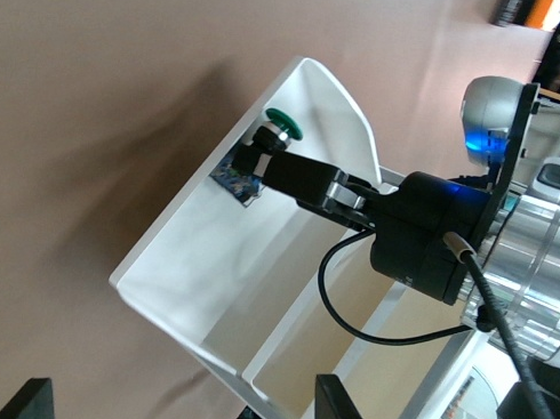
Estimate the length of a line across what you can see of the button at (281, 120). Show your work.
True span ≈ 3.8 cm
Endpoints: (267, 109), (302, 137)
Apparent span = √((302 - 267)² + (137 - 109)²) = 45 px
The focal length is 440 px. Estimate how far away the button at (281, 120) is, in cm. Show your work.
Distance = focal length × true span / apparent span = 440 × 3.8 / 45 = 37.2 cm
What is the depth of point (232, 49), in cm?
42.7
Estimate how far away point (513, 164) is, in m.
0.259
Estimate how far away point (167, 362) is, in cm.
60.6
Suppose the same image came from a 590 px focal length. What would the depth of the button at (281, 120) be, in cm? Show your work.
Distance = focal length × true span / apparent span = 590 × 3.8 / 45 = 49.8 cm
